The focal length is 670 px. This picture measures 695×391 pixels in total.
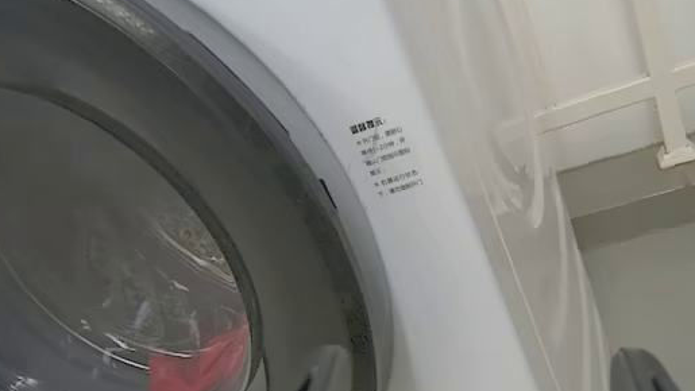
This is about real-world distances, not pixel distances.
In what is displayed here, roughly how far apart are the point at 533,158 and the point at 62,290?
0.44 m

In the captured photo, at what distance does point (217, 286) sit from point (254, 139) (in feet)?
0.77

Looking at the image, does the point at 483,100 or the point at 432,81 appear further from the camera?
the point at 483,100

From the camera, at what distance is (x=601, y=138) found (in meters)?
1.21

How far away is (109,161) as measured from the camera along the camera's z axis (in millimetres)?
503

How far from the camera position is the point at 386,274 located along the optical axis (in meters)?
0.41

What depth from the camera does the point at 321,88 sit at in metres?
0.38

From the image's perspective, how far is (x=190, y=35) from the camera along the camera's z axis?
35.8cm

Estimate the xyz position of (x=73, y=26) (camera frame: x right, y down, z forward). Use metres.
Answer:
(-0.134, -0.083, 0.361)

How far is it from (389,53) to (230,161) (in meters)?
0.10

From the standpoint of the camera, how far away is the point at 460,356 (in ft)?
1.38

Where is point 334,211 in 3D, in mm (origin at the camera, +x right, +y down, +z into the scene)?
(-7, 9, 368)

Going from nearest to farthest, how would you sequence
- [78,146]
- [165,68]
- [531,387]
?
[165,68] → [531,387] → [78,146]

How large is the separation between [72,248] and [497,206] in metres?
0.35

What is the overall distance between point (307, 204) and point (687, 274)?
0.77m

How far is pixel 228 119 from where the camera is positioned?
34.6 centimetres

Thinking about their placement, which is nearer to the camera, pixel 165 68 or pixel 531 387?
pixel 165 68

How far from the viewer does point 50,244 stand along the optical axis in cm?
57.8

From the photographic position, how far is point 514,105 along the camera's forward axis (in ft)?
1.98

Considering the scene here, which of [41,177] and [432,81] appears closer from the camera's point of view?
[432,81]

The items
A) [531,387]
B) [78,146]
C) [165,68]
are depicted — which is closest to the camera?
[165,68]

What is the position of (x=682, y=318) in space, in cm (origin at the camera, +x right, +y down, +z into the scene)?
(45.0, 16.5, 82.5)

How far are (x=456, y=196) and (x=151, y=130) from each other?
6.70 inches
